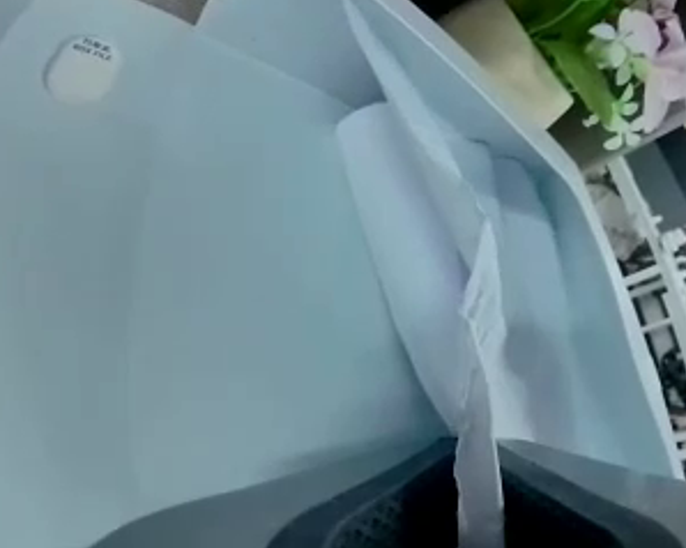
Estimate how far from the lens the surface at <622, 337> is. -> 5.0in.
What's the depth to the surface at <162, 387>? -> 3.2in.
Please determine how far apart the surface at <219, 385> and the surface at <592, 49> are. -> 9.1in.
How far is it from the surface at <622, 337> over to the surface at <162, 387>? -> 7.0in.
